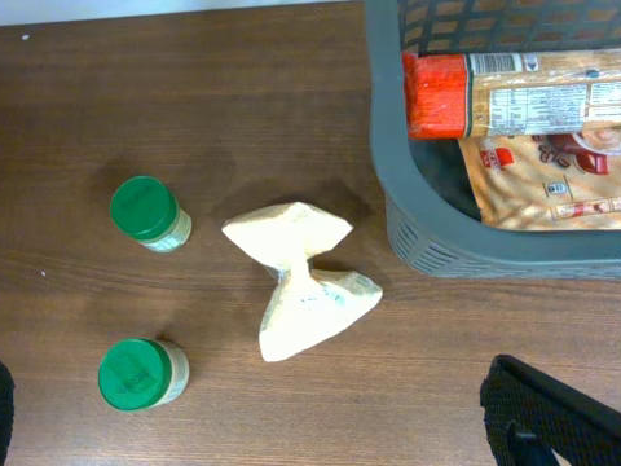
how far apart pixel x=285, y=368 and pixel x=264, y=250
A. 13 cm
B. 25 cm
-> A. 13 cm
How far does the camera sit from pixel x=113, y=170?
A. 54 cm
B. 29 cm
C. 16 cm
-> A. 54 cm
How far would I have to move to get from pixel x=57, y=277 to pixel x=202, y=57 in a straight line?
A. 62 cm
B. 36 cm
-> B. 36 cm
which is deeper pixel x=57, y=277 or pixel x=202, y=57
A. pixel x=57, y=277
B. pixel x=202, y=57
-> B. pixel x=202, y=57
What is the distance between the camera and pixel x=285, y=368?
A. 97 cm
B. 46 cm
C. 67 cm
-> B. 46 cm
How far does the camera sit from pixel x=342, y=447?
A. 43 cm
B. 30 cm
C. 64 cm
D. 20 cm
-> A. 43 cm
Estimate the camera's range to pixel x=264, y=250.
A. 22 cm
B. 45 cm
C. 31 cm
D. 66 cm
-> B. 45 cm
